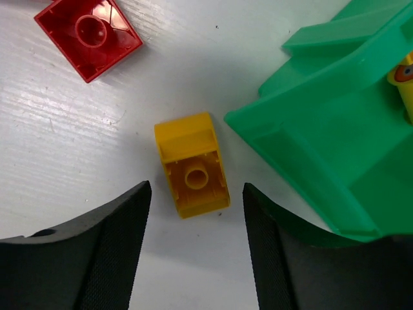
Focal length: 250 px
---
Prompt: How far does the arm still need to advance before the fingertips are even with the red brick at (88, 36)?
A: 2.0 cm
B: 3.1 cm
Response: B: 3.1 cm

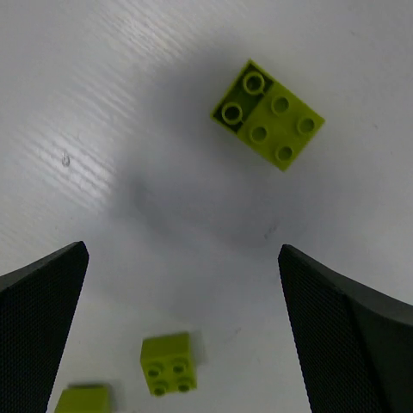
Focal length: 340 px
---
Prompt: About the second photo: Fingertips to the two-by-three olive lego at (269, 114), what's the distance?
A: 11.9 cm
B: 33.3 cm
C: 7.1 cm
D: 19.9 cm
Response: C: 7.1 cm

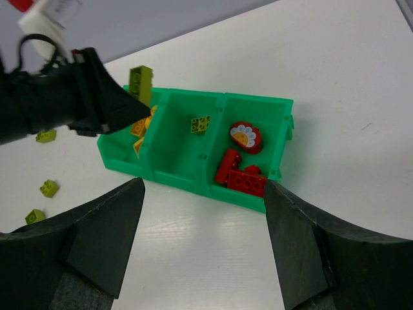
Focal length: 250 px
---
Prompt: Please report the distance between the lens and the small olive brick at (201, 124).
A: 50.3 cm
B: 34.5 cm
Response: A: 50.3 cm

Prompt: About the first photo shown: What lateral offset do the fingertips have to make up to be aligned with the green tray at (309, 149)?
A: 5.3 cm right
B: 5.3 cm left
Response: A: 5.3 cm right

